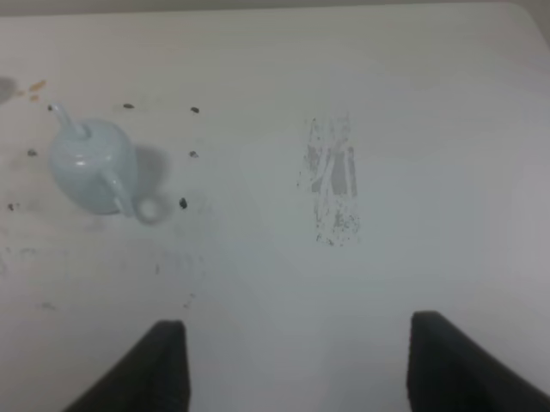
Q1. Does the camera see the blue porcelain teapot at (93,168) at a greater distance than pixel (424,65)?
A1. No.

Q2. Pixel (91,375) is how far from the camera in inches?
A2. 15.1 in.

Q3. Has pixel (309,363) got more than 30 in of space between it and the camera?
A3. No.

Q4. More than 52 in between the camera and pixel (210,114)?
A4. No.

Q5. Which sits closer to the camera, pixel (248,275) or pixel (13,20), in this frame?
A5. Pixel (248,275).

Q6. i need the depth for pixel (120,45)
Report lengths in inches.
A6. 25.4 in.

